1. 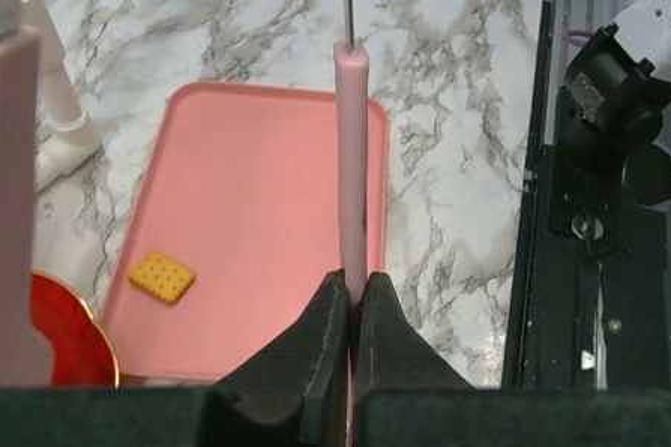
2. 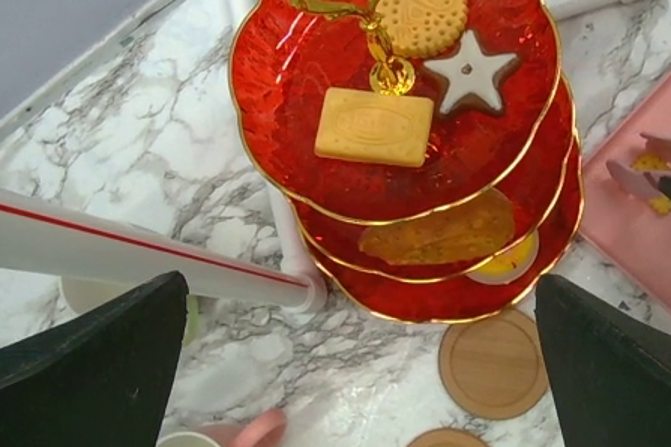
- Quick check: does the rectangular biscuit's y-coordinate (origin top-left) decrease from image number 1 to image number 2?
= yes
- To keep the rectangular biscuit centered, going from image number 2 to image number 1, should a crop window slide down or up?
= down
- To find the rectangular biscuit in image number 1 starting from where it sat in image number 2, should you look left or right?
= left
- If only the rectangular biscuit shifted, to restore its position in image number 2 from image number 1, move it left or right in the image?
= right
